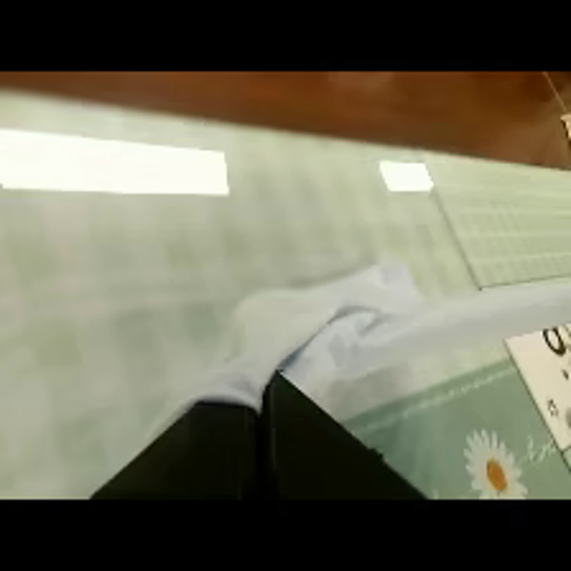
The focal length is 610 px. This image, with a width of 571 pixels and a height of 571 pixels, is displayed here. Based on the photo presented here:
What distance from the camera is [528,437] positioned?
2.927 ft

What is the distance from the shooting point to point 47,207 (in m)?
0.561

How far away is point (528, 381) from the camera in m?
0.964

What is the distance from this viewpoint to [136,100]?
69.9cm

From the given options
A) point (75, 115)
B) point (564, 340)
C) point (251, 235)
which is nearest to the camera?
point (75, 115)

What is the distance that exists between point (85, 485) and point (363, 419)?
0.335 m

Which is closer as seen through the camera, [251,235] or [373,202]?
[251,235]

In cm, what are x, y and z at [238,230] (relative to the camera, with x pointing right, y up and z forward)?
(-3.2, 7.5, 70.5)

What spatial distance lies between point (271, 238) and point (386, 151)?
1.196 ft

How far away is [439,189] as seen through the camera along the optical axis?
1054 millimetres

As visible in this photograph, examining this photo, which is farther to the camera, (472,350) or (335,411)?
(472,350)

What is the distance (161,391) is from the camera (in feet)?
1.859

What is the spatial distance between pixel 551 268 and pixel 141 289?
0.911 m

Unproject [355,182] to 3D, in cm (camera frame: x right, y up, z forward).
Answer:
(13.1, 16.6, 89.6)

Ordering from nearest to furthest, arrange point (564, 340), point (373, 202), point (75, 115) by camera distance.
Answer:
point (75, 115) < point (373, 202) < point (564, 340)

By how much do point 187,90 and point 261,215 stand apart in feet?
0.616

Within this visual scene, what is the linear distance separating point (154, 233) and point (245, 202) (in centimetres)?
14.5

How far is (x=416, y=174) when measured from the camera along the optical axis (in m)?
1.026

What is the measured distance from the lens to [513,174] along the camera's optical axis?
4.219ft

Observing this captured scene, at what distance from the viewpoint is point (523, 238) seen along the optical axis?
3.868 feet

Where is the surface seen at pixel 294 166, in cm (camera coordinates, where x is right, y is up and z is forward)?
(3.8, 17.2, 81.8)

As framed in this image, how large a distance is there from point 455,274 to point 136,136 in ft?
1.813

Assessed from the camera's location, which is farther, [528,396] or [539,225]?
[539,225]
